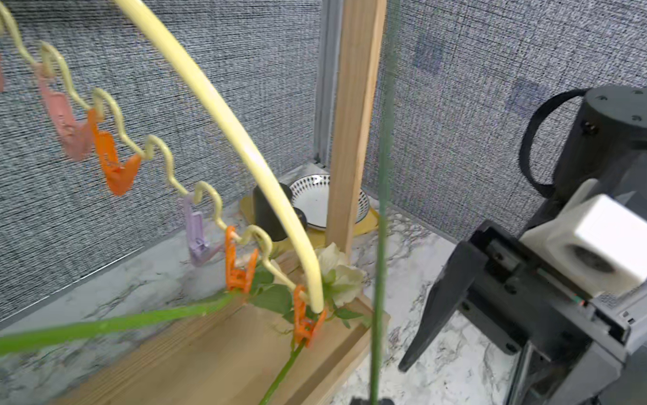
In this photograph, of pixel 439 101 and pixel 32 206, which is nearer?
pixel 32 206

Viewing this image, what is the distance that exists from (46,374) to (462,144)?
84.2 cm

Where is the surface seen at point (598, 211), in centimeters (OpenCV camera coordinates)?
(11.2, 0.3, 11.7)

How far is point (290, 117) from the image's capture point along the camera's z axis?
0.90 meters

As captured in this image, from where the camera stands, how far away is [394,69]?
30.89 inches

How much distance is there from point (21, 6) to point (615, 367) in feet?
2.25

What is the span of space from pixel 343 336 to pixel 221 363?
20.1cm

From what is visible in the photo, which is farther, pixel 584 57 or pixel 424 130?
pixel 424 130

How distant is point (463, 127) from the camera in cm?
72.7

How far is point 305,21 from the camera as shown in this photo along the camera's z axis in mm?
810

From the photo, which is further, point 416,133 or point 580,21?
point 416,133

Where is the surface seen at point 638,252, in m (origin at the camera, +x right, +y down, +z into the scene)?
(0.122, 0.018, 0.108)

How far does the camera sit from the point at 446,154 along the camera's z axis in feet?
2.55

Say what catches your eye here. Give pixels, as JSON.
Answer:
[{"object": "clothes hanger", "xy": [208, 91]}]

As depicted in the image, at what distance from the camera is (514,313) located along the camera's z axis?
0.636 feet

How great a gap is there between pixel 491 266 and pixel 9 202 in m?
0.66

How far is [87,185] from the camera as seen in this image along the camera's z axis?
603mm

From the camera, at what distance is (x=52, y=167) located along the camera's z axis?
559 mm
